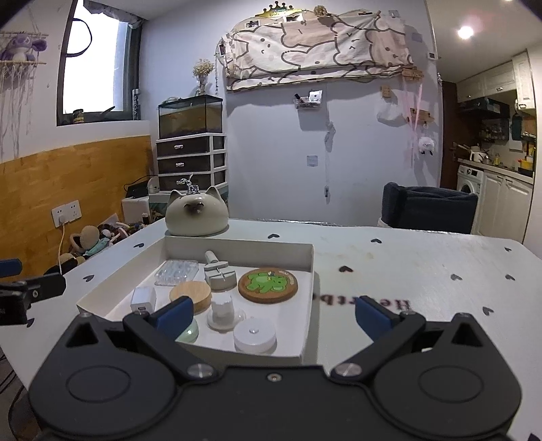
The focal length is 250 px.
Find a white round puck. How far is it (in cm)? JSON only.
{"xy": [255, 335], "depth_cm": 28.9}
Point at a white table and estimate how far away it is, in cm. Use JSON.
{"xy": [423, 268], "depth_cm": 45.1}
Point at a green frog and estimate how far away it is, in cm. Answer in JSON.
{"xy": [268, 283], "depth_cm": 41.0}
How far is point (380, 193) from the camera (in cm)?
119.7
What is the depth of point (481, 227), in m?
1.970
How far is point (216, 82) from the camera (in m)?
1.195
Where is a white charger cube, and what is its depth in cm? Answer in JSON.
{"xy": [143, 299], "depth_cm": 33.7}
